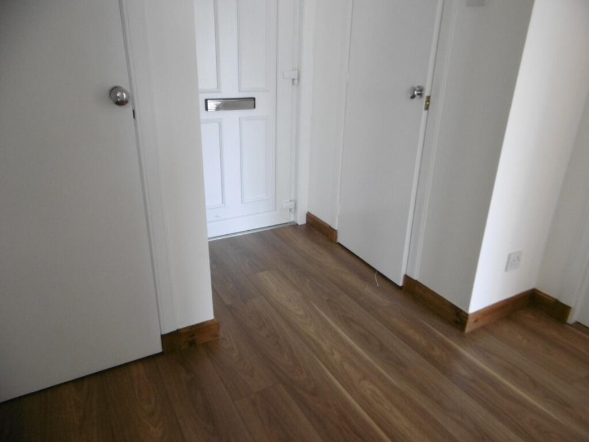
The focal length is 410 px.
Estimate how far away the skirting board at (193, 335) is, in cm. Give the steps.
Opposite edges: (161, 345), (219, 328)
Real size ~ 25.1 cm
Size in the image = sqrt((219 - 161)**2 + (345 - 328)**2) = 60 px
Depth = focal length * real size / size in the image = 410 * 25.1 / 60 = 171.5 cm
